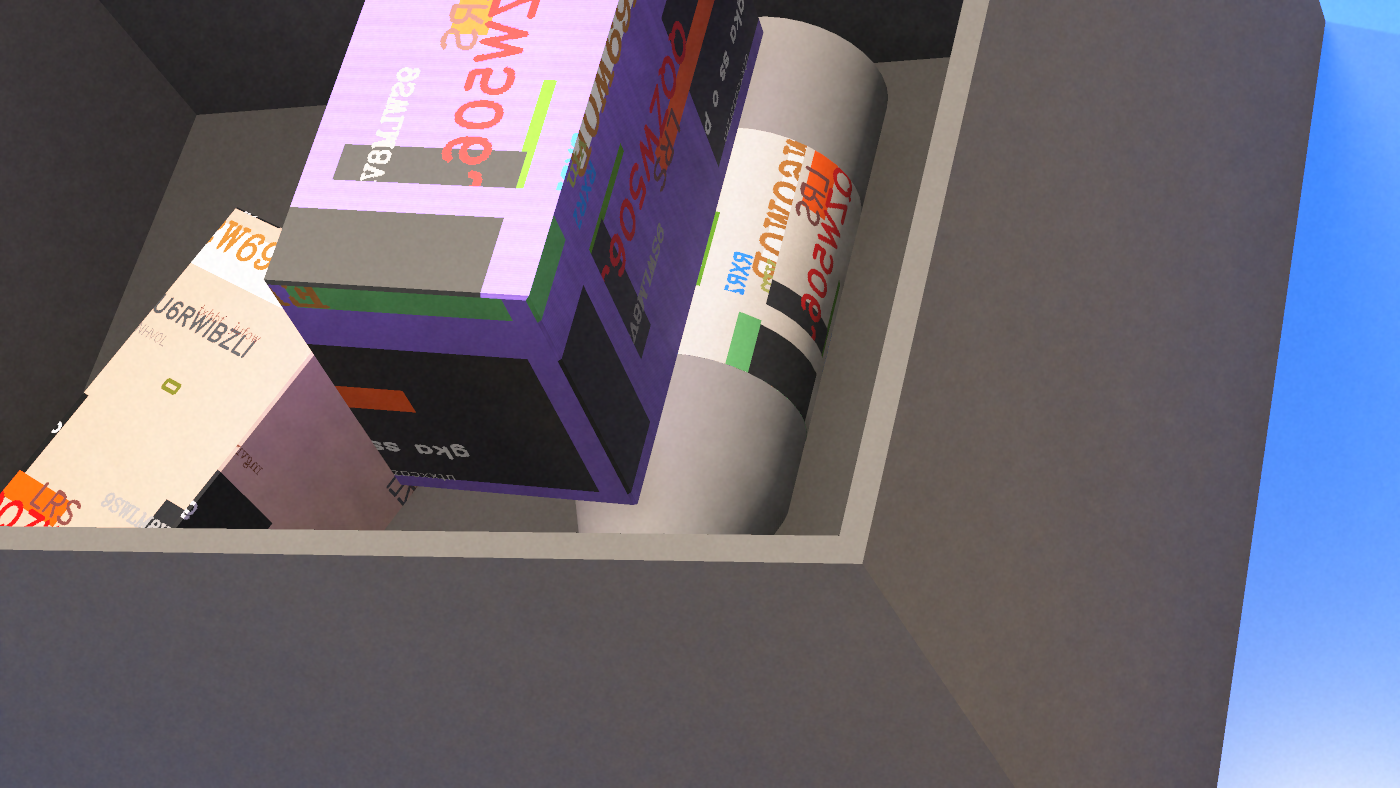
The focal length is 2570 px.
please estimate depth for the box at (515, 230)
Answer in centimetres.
58.7 cm
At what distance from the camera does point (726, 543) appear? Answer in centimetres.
43.7 cm
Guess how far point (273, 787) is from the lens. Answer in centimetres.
58.9 cm
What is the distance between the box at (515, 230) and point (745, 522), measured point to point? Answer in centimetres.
12.1 cm
